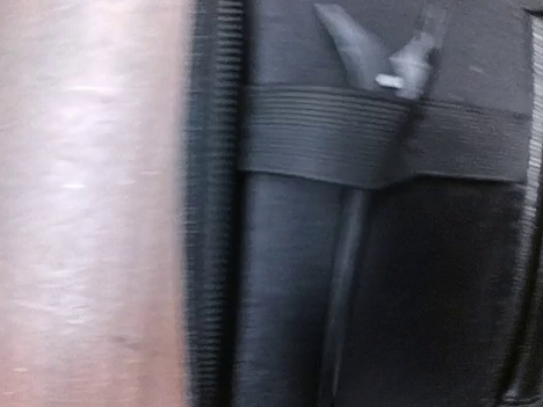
Depth reading at the spot at pixel (x=327, y=57)? No need to be exact. Tell me briefly.
Roughly 88 millimetres from the viewpoint.
Depth reading at the spot at pixel (x=45, y=19)? No need to be exact. Tell me briefly.
Roughly 81 millimetres from the viewpoint.
Depth reading at the spot at pixel (x=463, y=171)? No need to be exact. Tell me briefly.
Roughly 94 millimetres from the viewpoint.
Depth reading at the spot at pixel (x=403, y=393)? No need to be exact. Tell me briefly.
Roughly 98 millimetres from the viewpoint.
Depth reading at the spot at pixel (x=346, y=200)? No need to be exact. Tell me briefly.
Roughly 92 millimetres from the viewpoint.
Depth reading at the spot at pixel (x=492, y=196)? No need to be exact. Tell me briefly.
Roughly 96 millimetres from the viewpoint.
I want to know how far the spot at pixel (x=45, y=19) is from the spot at pixel (x=327, y=57). No need to be exact. Tell me briefly.
Around 71 millimetres.
Give the 3D distance separating the spot at pixel (x=346, y=200) and the spot at pixel (x=463, y=171). No need to be exact. Answer in a sentence.
It comes to 33 millimetres.
